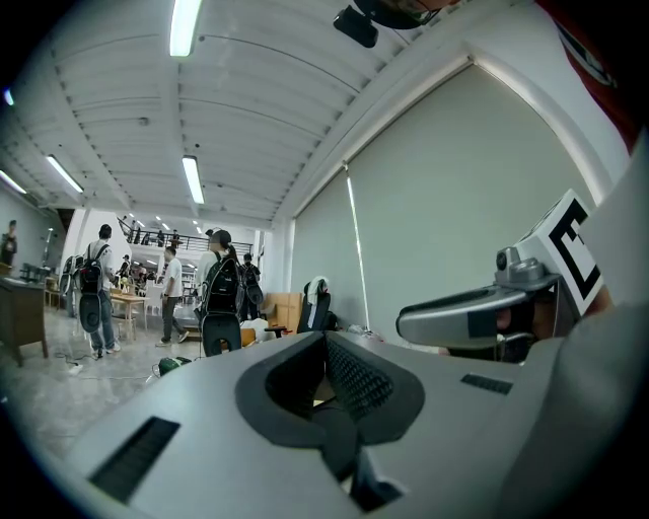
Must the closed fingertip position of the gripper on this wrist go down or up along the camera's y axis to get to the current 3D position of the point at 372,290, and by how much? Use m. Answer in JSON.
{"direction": "down", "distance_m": 0.256}

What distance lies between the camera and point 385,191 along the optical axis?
1.392 meters

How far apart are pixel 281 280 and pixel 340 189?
2114mm

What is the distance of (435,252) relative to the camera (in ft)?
3.219

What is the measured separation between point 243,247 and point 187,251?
1.970 meters

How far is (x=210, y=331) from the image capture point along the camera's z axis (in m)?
1.004

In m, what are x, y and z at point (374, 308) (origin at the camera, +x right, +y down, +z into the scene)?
(0.471, 0.480, 1.399)

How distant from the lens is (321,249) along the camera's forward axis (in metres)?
2.279

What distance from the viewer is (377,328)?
4.393 feet

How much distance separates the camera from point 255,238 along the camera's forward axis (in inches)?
213.77

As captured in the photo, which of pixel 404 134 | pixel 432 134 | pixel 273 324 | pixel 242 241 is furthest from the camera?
pixel 242 241

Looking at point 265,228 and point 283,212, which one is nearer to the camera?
point 283,212

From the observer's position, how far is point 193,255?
155.27 inches

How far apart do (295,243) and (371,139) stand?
229.4cm

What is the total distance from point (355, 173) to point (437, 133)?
105.1 cm

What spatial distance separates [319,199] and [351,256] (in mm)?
1316

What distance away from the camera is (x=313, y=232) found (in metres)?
2.554

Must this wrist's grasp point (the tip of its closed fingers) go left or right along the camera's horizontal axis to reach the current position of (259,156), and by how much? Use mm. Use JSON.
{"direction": "left", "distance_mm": 1079}

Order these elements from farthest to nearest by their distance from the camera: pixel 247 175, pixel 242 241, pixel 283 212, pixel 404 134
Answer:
1. pixel 242 241
2. pixel 283 212
3. pixel 247 175
4. pixel 404 134

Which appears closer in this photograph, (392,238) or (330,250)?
(392,238)

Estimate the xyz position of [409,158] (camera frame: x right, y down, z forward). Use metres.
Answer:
(0.768, -0.926, 1.163)

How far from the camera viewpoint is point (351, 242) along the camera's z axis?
5.819 ft

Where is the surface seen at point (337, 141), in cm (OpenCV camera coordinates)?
(15.1, -155.5, 173.2)

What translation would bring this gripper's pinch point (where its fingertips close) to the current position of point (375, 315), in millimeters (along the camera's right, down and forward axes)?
(471, 493, 1271)

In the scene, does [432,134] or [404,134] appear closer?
[432,134]

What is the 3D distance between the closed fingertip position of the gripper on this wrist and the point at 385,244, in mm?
1380

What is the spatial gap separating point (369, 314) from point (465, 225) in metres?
1.125
